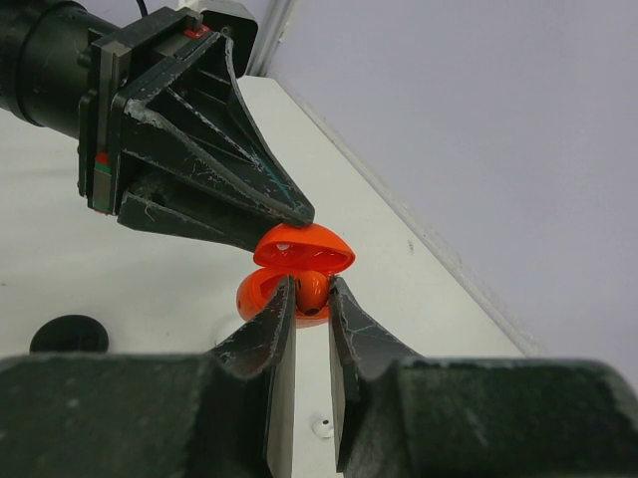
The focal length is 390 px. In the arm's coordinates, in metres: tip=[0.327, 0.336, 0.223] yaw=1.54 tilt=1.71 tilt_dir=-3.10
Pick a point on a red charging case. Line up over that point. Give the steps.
Red charging case: at (289, 251)
Spot straight below the gripper: (312, 286)
Gap right in the picture ~ -0.010 m
Gap up in the picture ~ 0.017 m
Picture right, in the arm's axes = (cos(yaw), sin(yaw)) = (cos(1.54), sin(1.54)) = (0.031, 1.000)
Picture up, in the arm's axes = (-sin(yaw), cos(yaw)) = (-1.000, 0.031)
Move = gap right * picture right + gap up * picture up = -0.010 * (0.031, 1.000) + 0.017 * (-1.000, 0.031) = (-0.017, -0.009) m
Target = tip + move = (0.327, 0.336) + (-0.017, -0.009) = (0.310, 0.327) m
Length of the move = sqrt((-0.017)**2 + (-0.009)**2) = 0.019 m
Lined up already (within 0.02 m)? 0.019 < 0.02, so yes
